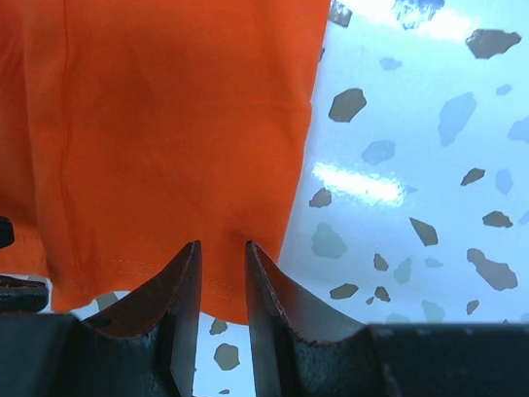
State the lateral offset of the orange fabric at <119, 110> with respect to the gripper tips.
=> Should be 4.4 centimeters to the left.
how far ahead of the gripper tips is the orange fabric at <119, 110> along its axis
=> 5.3 centimeters along the approach axis.
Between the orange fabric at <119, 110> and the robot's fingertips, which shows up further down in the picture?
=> In the picture, the robot's fingertips appear further down.
